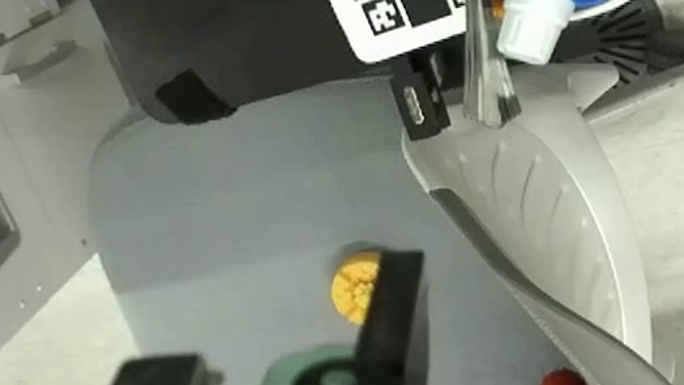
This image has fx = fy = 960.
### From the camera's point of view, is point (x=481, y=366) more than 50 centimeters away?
yes

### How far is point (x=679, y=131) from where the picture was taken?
Roughly 126.2 centimeters from the viewpoint.

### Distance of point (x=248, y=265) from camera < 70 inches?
yes

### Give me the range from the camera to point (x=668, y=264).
135.2 centimeters or so.

